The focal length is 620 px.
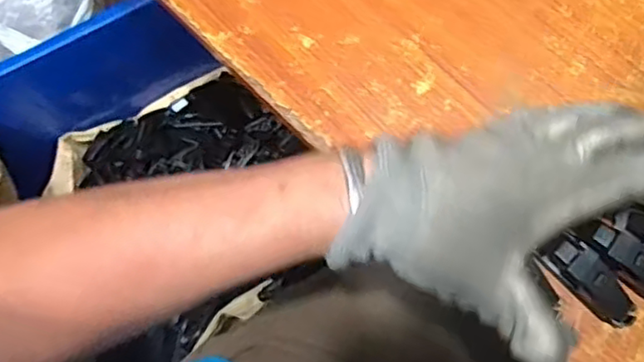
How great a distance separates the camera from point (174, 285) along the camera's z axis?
0.305m

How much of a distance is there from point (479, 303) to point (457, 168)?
2.48 inches

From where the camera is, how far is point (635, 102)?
352 mm

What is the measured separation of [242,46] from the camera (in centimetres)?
39.2

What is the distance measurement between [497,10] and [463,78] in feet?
0.176

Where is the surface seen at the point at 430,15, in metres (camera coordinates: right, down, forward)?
(0.069, -0.106, 0.383)

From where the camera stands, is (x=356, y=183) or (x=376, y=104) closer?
(x=356, y=183)

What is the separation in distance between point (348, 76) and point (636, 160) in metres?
0.176

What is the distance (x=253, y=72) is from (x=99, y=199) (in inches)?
4.88

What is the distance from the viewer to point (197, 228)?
0.963 ft

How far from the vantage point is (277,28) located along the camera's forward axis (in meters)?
0.392

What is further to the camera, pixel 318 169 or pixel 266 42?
pixel 266 42

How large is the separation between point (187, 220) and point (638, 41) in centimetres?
28.6

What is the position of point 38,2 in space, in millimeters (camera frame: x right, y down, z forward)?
(-396, -261, 968)

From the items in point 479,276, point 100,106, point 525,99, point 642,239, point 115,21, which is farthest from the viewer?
point 100,106

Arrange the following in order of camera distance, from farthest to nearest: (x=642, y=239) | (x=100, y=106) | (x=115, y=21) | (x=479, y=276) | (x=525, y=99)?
(x=100, y=106)
(x=115, y=21)
(x=525, y=99)
(x=642, y=239)
(x=479, y=276)

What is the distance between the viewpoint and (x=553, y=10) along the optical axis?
14.65 inches

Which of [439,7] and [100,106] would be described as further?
[100,106]

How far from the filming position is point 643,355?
0.321 m

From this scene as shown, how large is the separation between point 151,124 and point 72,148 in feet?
0.335

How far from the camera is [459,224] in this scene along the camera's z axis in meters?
0.275

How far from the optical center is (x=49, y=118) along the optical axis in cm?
89.9

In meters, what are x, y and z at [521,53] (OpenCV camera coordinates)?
(0.125, -0.080, 0.368)
